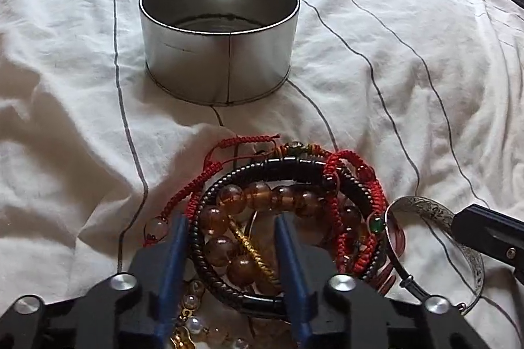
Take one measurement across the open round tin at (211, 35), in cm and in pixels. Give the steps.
Physical size ≈ 8.8 cm
Edges: (142, 35), (294, 35)
Apparent size = 294 - 142 = 152 px
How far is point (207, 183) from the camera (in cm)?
14.1
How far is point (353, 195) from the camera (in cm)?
13.1
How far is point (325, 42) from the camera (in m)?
0.22
